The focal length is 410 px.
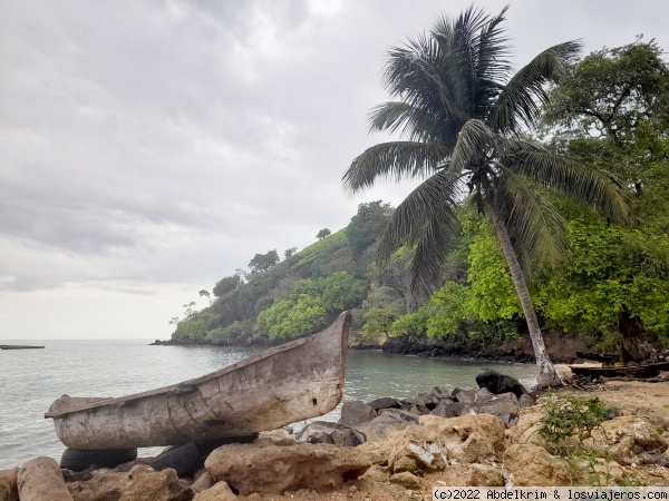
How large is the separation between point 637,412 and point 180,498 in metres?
6.76

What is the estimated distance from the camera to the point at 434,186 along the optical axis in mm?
11953

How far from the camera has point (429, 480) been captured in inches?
168

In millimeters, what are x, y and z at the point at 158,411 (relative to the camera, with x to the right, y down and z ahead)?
(-2344, 2151, 5516)

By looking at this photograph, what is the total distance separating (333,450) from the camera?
14.3 ft

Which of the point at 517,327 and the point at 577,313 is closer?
the point at 577,313

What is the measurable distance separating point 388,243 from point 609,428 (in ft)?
26.6

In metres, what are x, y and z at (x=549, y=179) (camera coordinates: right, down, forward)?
(6.27, -2.07, 12.08)

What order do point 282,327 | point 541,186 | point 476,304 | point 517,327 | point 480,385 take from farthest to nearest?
1. point 282,327
2. point 517,327
3. point 476,304
4. point 541,186
5. point 480,385

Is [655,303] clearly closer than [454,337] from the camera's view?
Yes

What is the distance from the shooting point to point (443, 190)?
39.3ft

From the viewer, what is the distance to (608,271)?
13.8 metres

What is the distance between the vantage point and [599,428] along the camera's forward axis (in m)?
4.88

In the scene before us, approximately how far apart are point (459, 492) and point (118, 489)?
3.42 metres

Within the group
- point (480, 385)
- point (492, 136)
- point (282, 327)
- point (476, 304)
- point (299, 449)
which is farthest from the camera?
point (282, 327)

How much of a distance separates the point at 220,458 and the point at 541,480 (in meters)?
3.17

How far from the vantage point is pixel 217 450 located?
4531 mm

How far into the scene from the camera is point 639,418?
206 inches

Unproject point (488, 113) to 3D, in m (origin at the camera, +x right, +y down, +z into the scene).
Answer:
(4.91, -4.38, 13.13)

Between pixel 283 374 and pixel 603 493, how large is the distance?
316cm

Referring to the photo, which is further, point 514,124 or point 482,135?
point 514,124

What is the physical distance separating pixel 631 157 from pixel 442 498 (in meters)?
15.9

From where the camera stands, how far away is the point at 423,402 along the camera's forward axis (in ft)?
35.3
